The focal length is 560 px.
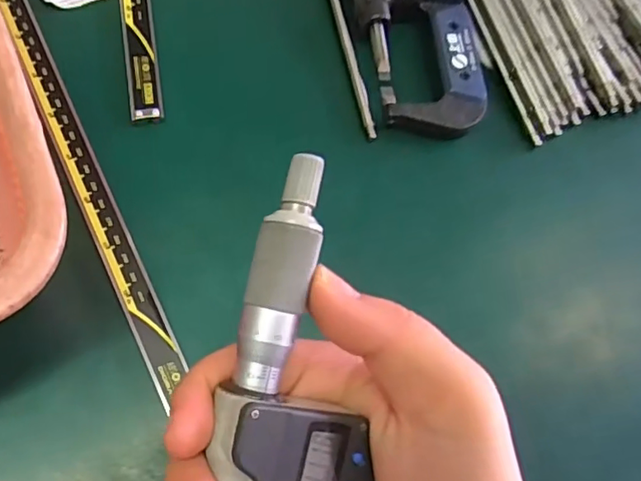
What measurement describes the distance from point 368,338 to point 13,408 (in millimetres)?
165

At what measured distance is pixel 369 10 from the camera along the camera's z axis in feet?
1.050

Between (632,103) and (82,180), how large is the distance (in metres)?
0.274

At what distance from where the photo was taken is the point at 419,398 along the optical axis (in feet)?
0.523

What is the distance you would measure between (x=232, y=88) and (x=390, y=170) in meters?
0.091

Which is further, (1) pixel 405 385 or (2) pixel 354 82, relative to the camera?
(2) pixel 354 82

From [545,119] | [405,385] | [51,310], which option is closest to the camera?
[405,385]

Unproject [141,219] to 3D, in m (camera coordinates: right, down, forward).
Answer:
(-0.086, -0.010, 0.258)

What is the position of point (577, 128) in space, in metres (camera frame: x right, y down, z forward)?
(0.122, -0.052, 0.335)

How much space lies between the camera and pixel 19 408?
0.714 ft

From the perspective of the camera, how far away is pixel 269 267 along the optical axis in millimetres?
161

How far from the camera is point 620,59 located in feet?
1.106

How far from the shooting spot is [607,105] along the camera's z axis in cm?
33.4

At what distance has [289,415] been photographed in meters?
0.151

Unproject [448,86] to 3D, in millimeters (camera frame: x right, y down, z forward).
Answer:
(57, -72, 315)

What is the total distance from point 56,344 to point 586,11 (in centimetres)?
30.9

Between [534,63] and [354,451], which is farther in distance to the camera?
[534,63]

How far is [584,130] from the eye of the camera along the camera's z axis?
33.7 centimetres

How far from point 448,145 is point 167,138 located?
0.461ft

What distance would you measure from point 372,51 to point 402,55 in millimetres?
15

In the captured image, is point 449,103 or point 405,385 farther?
point 449,103

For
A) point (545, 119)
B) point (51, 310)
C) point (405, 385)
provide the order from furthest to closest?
1. point (545, 119)
2. point (51, 310)
3. point (405, 385)

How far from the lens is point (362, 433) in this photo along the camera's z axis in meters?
0.167
